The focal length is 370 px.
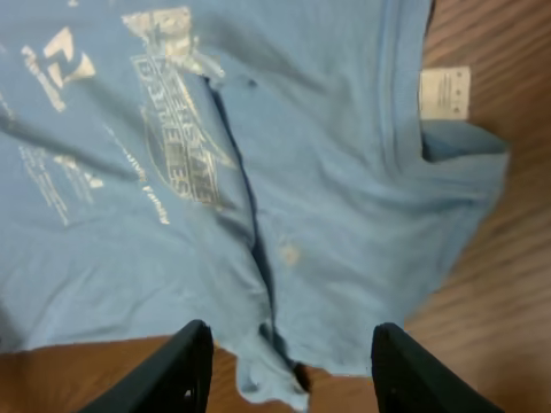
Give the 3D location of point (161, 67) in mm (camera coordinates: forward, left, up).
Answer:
(259, 78, 96)

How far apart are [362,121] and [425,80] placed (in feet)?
0.130

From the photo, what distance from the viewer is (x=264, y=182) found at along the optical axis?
255 mm

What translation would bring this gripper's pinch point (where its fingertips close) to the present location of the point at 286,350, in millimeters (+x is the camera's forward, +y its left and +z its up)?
(202, -5, -80)

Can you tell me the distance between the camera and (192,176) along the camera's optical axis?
0.276 meters

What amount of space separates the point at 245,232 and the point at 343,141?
3.79 inches

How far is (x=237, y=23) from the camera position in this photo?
0.742ft

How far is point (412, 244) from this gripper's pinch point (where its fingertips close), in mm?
154

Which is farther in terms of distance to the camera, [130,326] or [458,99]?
[130,326]

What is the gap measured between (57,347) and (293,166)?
384 mm

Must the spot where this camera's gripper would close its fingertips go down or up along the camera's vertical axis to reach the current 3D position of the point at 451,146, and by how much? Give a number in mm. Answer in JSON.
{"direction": "up", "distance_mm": 67}

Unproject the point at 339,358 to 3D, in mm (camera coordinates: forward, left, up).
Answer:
(277, -48, -114)

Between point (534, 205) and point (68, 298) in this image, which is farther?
point (68, 298)

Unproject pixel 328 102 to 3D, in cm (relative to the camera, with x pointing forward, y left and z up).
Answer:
(21.9, -3.2, 6.2)

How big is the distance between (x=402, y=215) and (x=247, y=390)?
0.691 feet

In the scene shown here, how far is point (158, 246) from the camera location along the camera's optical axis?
31.7cm

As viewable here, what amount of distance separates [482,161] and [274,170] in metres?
0.124

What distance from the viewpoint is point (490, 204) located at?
20.0cm

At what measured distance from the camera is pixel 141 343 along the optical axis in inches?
14.70

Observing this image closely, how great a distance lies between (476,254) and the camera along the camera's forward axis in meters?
0.212

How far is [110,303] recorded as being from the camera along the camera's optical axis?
37.2 centimetres

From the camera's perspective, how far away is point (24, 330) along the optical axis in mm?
461

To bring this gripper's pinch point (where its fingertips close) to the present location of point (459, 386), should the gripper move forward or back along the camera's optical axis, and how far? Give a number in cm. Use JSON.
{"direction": "back", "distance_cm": 3.5}

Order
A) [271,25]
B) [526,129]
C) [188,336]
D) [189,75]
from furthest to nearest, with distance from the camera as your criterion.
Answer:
[189,75] → [271,25] → [526,129] → [188,336]

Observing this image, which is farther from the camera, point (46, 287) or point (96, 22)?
point (46, 287)

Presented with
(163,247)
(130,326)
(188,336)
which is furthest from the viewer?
(130,326)

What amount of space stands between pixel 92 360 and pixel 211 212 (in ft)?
0.895
